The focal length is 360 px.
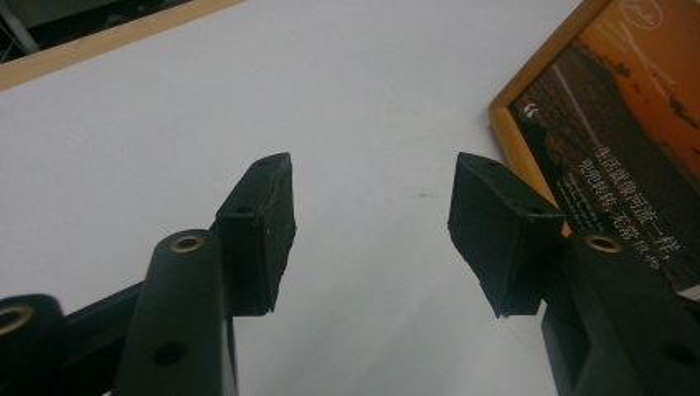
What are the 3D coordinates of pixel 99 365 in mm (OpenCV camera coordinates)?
(-44, 30, 63)

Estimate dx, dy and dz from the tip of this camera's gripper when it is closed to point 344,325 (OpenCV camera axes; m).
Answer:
(-0.007, 0.062, 0.052)

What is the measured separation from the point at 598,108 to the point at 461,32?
0.651 ft

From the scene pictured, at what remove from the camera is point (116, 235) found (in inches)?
7.47

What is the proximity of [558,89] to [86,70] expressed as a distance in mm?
356

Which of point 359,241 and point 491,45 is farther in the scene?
point 491,45

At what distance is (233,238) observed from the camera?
77 millimetres

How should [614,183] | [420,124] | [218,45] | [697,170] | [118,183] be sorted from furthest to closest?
[218,45], [420,124], [118,183], [614,183], [697,170]

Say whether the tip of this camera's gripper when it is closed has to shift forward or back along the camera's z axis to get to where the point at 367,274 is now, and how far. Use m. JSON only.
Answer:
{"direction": "forward", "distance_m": 0.069}

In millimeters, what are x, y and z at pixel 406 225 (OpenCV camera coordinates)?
(31, 15, 196)

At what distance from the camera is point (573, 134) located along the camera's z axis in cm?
19.6

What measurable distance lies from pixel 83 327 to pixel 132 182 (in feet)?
0.57

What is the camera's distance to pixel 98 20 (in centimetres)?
144.4

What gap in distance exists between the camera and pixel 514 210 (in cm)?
8.0

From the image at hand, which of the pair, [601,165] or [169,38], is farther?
[169,38]

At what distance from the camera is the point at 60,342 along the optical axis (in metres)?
0.06

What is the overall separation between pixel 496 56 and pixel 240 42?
0.761 ft

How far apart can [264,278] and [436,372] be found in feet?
0.33

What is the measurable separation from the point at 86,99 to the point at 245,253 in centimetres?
27.5

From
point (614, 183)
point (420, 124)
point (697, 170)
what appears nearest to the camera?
point (697, 170)

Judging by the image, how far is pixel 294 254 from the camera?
183 mm

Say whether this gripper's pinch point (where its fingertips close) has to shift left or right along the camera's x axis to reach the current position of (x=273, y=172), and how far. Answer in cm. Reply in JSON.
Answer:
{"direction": "left", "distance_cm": 2.5}

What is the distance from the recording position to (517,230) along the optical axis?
78 millimetres

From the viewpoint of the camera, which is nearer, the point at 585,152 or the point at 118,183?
the point at 585,152

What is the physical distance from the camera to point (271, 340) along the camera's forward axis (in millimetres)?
155

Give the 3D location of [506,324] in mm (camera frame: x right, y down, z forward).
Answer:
(70, 57, 161)

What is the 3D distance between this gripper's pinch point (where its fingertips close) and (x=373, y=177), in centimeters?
11.2
